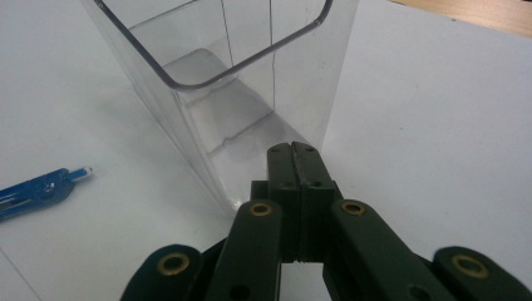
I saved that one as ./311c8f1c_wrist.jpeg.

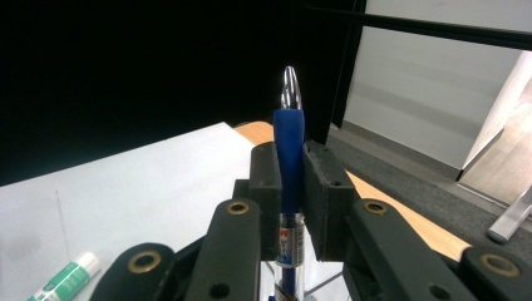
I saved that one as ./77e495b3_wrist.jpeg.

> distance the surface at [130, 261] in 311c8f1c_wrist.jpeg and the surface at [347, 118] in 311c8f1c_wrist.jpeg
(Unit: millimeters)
137 millimetres
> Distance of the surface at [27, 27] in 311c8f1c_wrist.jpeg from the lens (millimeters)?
235 millimetres
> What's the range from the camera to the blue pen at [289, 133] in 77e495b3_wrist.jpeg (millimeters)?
97 millimetres
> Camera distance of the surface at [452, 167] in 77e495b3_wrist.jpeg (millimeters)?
1415 millimetres
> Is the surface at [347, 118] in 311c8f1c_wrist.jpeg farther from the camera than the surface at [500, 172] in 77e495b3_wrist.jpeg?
no
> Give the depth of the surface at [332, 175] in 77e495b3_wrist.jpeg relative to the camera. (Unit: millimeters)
80 millimetres
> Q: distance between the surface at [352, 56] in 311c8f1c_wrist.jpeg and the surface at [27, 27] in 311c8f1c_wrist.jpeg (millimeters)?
274 millimetres
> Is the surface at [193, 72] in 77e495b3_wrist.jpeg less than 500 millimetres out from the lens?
no
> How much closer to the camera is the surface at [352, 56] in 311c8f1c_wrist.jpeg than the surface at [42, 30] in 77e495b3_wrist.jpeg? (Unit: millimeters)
389 millimetres
